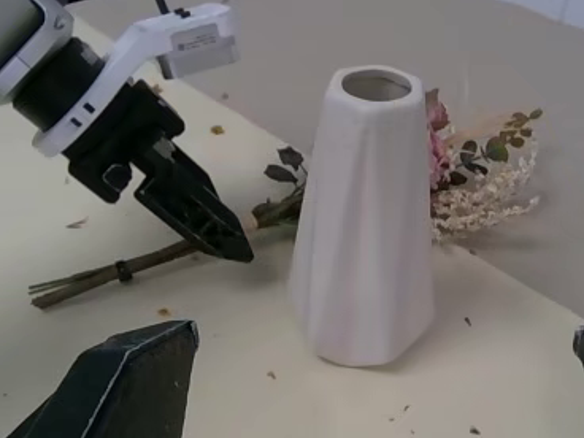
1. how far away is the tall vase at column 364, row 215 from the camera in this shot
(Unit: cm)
about 28.1 cm
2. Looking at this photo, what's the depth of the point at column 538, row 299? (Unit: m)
about 0.376 m
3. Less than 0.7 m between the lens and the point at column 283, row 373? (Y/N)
Y
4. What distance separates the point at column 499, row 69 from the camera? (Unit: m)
about 0.640 m
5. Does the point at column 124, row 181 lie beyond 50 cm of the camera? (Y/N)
N
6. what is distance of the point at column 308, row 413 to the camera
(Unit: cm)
about 31.3 cm
